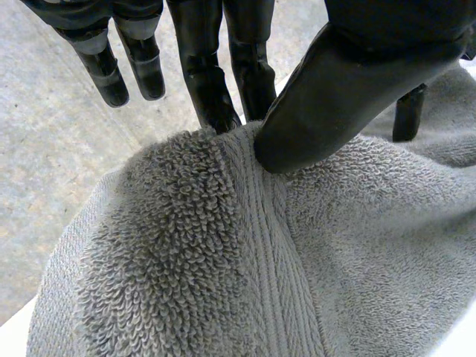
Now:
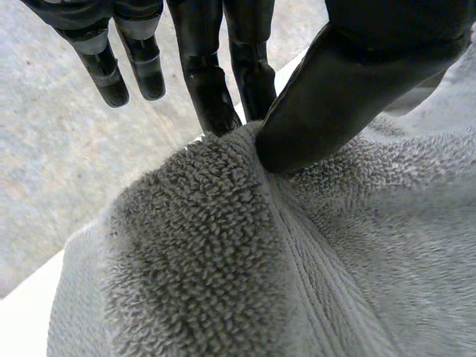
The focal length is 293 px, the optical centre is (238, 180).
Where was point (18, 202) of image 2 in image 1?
[4, 240]
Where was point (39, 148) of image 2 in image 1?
[26, 185]
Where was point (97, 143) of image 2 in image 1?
[82, 177]
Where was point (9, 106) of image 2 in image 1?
out of view
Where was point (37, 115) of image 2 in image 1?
[24, 154]
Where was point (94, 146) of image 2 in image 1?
[79, 181]
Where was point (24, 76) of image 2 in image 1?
[12, 118]
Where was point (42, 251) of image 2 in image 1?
[27, 286]
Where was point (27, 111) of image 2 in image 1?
[14, 151]
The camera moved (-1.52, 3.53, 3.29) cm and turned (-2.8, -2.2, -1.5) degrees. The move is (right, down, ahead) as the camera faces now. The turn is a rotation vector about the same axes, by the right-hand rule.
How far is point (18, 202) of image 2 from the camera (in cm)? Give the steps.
In image 1: (4, 240)
Lens distortion: small
Corrected for the turn = (4, 240) rotated by (2.8, 2.2, 1.5) degrees = (22, 218)
Shift in y = 218 - 202 = 16 px
Pixels from centre = 218 - 180 = 38 px
Depth = (focal length * move down - pixels from centre * move ahead) / shift = (293 * 3.53 - 38 * 3.29) / 16 = (1034.29 - 125.02) / 16 = 909.27 / 16 = 56.8 cm
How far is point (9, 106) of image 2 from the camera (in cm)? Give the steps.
In image 1: out of view, so can't triangulate
Estimated depth: about 53.6 cm
